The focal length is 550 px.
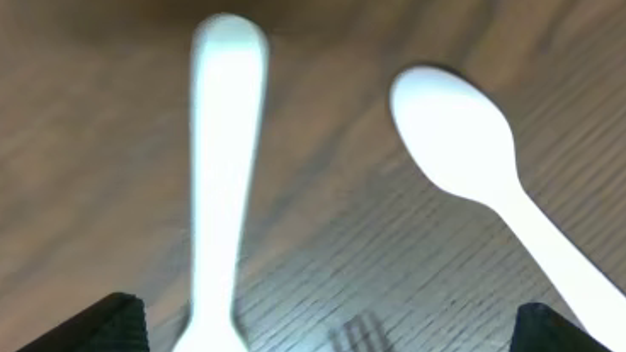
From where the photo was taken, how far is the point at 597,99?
0.194 m

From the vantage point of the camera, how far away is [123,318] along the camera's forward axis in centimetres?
9.4

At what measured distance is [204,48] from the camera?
0.188 metres

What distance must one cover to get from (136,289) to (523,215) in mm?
141

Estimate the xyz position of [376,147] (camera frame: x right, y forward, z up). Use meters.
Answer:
(0.023, 0.195, 0.010)

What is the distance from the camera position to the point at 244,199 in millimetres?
197

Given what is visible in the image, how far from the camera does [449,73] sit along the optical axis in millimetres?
192

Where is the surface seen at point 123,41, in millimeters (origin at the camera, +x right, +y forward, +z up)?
(-65, 189, 46)

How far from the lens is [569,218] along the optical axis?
0.655 feet

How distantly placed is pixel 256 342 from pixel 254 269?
0.089 ft

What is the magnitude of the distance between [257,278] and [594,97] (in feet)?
0.449

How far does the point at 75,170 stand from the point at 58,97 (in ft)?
0.085

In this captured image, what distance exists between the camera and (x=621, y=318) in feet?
0.667

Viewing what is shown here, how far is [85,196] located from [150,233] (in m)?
0.026

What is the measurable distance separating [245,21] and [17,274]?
0.121 m

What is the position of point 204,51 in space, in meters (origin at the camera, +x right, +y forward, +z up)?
(-0.037, 0.188, 0.043)

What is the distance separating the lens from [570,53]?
0.191 m

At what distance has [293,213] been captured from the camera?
198 mm
